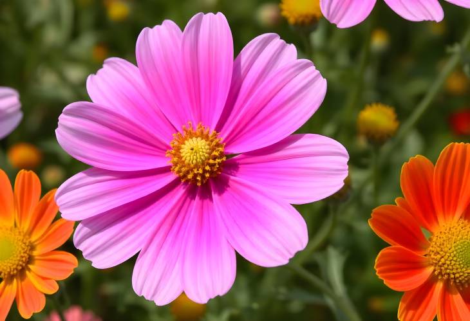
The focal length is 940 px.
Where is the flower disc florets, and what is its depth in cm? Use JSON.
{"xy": [196, 154], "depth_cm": 25.4}
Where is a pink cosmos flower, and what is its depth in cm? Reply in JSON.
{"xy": [190, 159], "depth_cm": 25.5}
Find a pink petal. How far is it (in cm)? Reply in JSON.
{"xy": [295, 167], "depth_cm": 24.2}
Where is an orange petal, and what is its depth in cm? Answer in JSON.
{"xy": [420, 191], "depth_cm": 24.2}
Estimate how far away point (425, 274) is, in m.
0.242
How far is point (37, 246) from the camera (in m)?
0.260
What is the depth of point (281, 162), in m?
0.246
